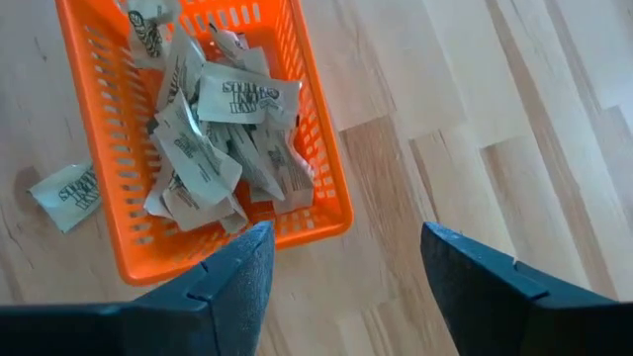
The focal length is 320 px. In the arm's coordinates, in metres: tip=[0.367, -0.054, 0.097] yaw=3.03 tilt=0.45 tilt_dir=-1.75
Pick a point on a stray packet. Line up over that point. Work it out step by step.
Stray packet: at (66, 194)
Spot straight below the gripper: (340, 227)
Offset right in the image ~ -0.167 m
Offset up in the image ~ 0.019 m
Image right, in the arm's axes = (cos(yaw), sin(yaw)) = (cos(3.03), sin(3.03)) = (-0.994, 0.111)
Image up, in the arm's axes = (-sin(yaw), cos(yaw)) = (-0.111, -0.994)
Move = offset right * image right + offset up * image up = -0.167 * (-0.994, 0.111) + 0.019 * (-0.111, -0.994) = (0.164, -0.037) m
New position = tip + move = (0.367, -0.054) + (0.164, -0.037) = (0.531, -0.091) m
Distance to move = sqrt(0.164**2 + (-0.037)**2) = 0.168 m
Lined up already (within 0.02 m)? 0.168 >= 0.02, so no
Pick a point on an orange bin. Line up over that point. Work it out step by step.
Orange bin: at (156, 251)
Spot straight below the gripper: (340, 227)
Offset right in the image ~ -0.097 m
Offset up in the image ~ -0.014 m
Image right, in the arm's axes = (cos(yaw), sin(yaw)) = (cos(3.03), sin(3.03)) = (-0.994, 0.111)
Image up, in the arm's axes = (-sin(yaw), cos(yaw)) = (-0.111, -0.994)
Move = offset right * image right + offset up * image up = -0.097 * (-0.994, 0.111) + (-0.014) * (-0.111, -0.994) = (0.098, 0.003) m
New position = tip + move = (0.367, -0.054) + (0.098, 0.003) = (0.465, -0.051) m
Distance to move = sqrt(0.098**2 + 0.003**2) = 0.098 m
Lined up already (within 0.02 m)? 0.098 >= 0.02, so no
